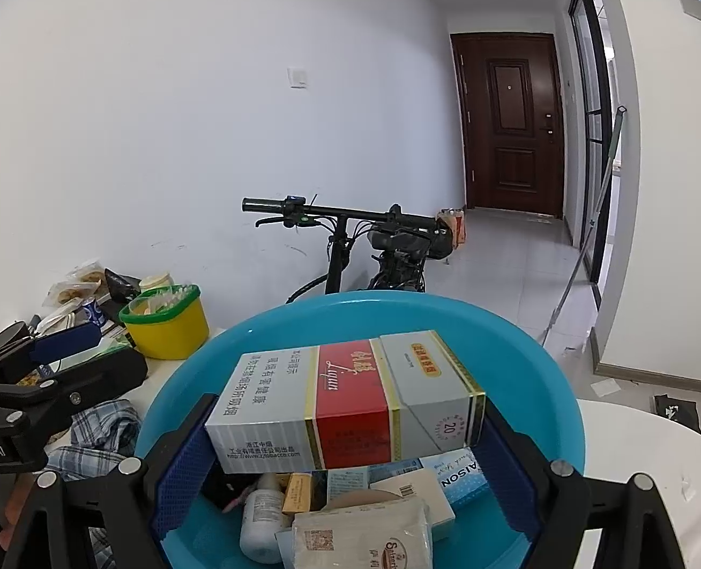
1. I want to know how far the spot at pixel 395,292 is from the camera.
37.8 cm
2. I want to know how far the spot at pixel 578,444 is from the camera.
15.8 cm
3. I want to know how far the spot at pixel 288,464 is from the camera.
9.3 cm
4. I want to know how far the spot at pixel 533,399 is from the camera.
22.4 cm
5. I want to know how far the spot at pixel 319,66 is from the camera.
119.4 cm
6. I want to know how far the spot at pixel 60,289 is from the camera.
47.7 cm
